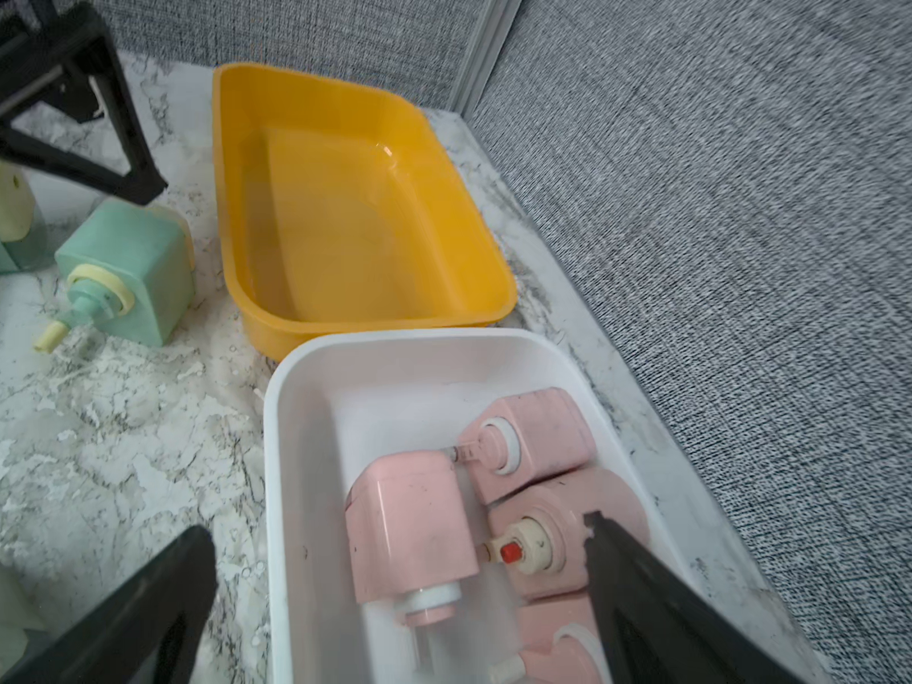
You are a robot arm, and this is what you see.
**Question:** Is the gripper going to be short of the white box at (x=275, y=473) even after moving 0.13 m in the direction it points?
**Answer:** no

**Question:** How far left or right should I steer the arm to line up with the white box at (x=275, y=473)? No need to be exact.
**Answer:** It's 0.07 m left.

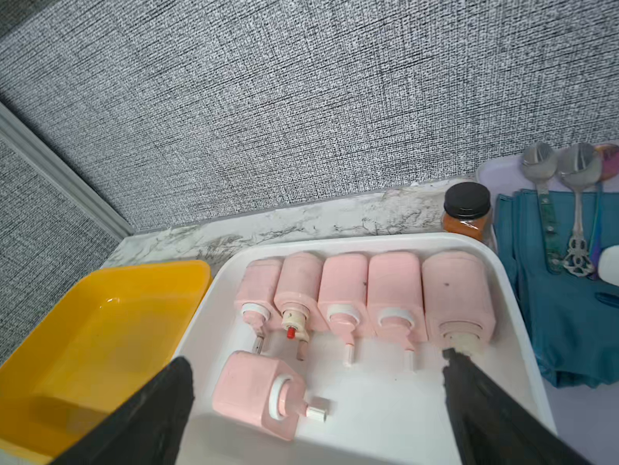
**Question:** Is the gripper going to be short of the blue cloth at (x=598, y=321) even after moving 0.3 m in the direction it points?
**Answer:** no

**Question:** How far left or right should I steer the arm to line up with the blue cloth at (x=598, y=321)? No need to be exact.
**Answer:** It's 0.25 m right.

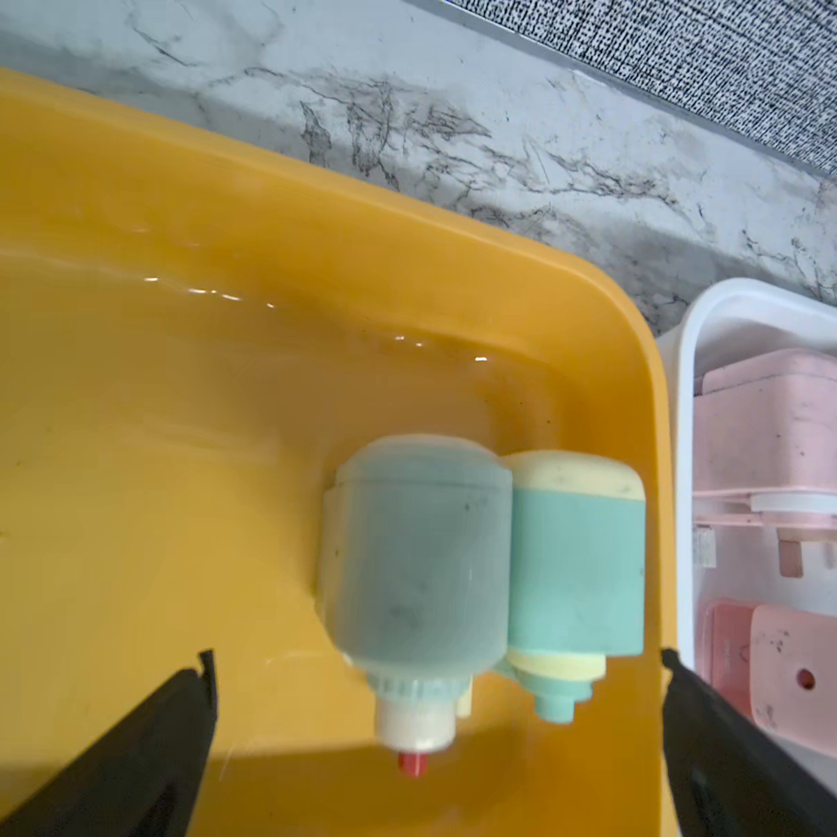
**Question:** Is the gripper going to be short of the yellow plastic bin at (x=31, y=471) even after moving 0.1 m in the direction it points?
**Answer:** no

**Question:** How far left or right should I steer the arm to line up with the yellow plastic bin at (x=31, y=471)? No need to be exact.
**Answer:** It's 0.14 m left.

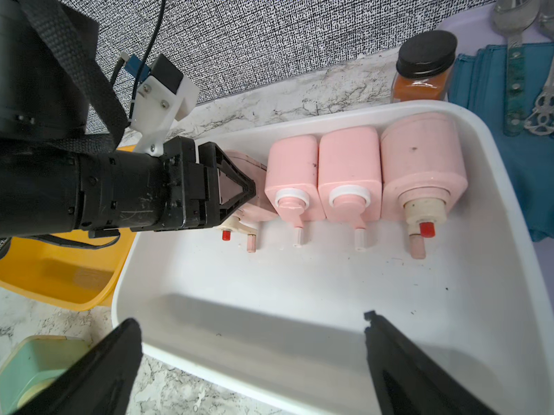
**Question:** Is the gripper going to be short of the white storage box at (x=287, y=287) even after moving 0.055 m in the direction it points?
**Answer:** yes

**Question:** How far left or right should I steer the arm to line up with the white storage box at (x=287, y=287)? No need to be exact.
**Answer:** It's 0.04 m right.

